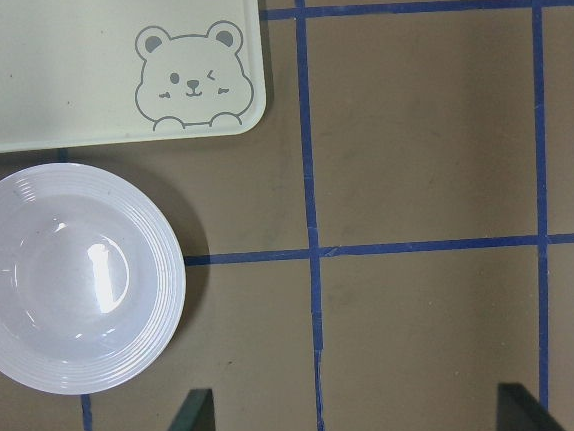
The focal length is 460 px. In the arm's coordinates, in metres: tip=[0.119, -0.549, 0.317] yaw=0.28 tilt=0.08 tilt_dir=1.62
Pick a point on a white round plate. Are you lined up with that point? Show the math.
White round plate: pixel (90, 268)
Going straight down, the gripper lands at: (326, 278)
Gap right in the picture ~ -0.238 m
Gap up in the picture ~ 0.018 m
Picture right, in the arm's axes = (cos(yaw), sin(yaw)) = (cos(0.28), sin(0.28)) = (0.961, 0.276)
Picture up, in the arm's axes = (-sin(yaw), cos(yaw)) = (-0.276, 0.961)
Move = gap right * picture right + gap up * picture up = -0.238 * (0.961, 0.276) + 0.018 * (-0.276, 0.961) = (-0.234, -0.048) m
Goal = tip + move = (0.119, -0.549) + (-0.234, -0.048) = (-0.115, -0.597) m
Distance to move = sqrt((-0.234)**2 + (-0.048)**2) = 0.239 m
Lined up (within 0.02 m)? 0.239 >= 0.02, so no
